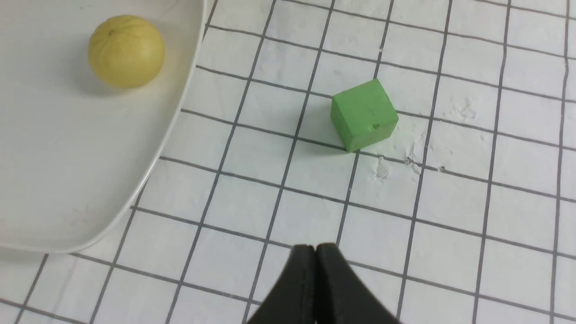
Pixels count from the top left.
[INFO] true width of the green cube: 46 mm.
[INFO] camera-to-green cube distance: 280 mm.
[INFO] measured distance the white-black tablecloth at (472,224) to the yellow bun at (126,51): 273 mm.
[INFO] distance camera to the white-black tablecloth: 291 mm.
